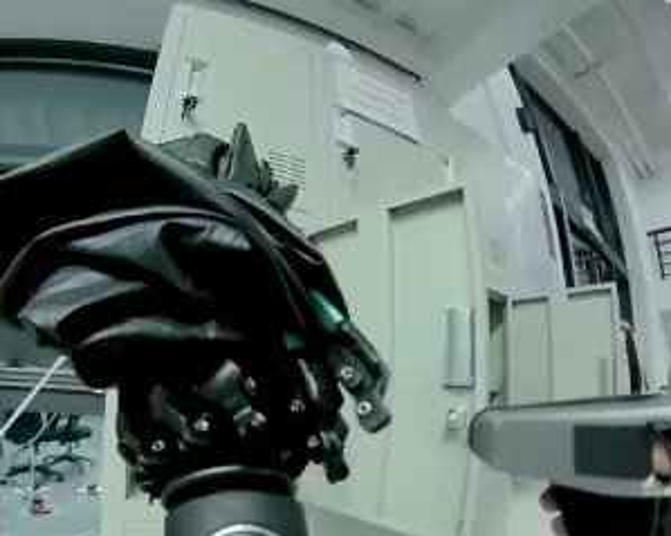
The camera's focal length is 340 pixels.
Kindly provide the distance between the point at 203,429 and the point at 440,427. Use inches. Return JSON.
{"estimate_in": 13.5}
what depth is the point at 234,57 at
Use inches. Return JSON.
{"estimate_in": 23.1}
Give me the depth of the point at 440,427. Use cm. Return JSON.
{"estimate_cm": 35.4}
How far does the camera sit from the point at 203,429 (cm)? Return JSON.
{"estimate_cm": 7.5}
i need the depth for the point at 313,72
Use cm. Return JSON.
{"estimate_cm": 67.8}
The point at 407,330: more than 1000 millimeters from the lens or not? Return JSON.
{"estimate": false}
